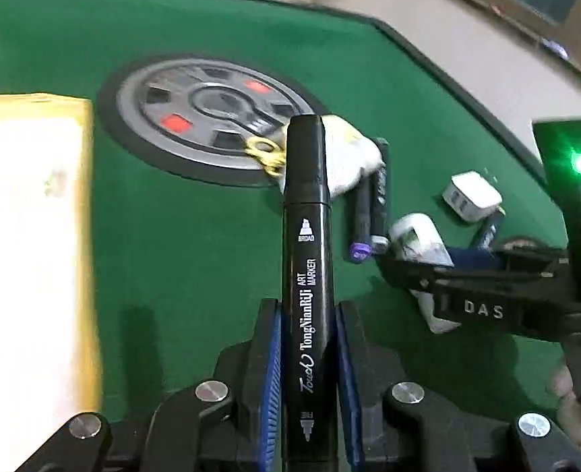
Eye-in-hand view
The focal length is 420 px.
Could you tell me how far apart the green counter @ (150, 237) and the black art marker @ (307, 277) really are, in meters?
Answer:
That's roughly 0.167 meters.
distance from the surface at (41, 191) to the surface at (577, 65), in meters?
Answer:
Roughly 1.378 meters in a straight line.
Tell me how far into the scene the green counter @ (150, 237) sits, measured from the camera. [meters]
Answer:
0.253 meters.
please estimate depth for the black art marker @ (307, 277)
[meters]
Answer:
0.115 meters.
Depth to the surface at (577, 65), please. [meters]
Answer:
Somewhere near 0.976 meters.
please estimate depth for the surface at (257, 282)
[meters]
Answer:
Maybe 0.254 meters.
